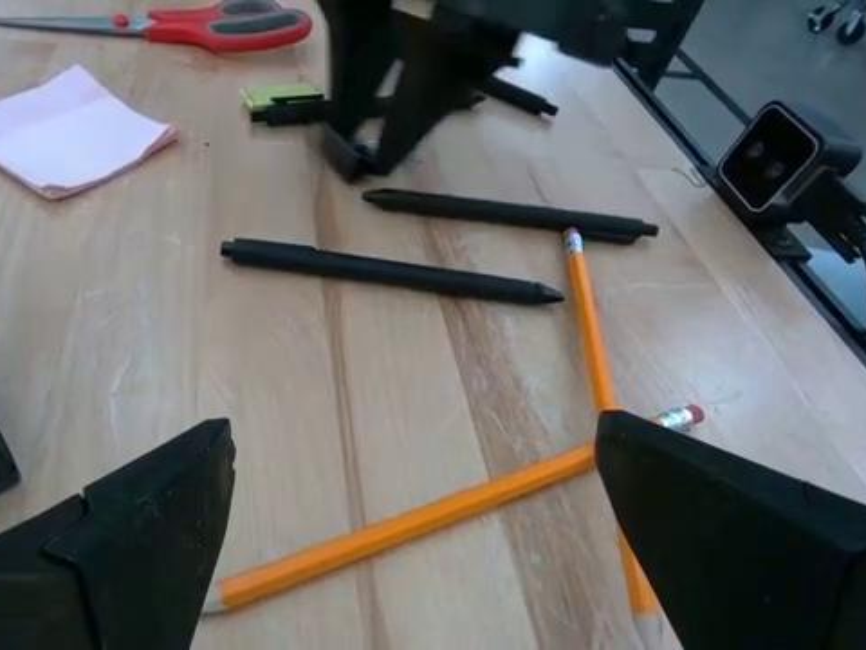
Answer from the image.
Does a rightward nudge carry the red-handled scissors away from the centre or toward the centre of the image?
toward the centre
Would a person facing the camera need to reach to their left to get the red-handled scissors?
no
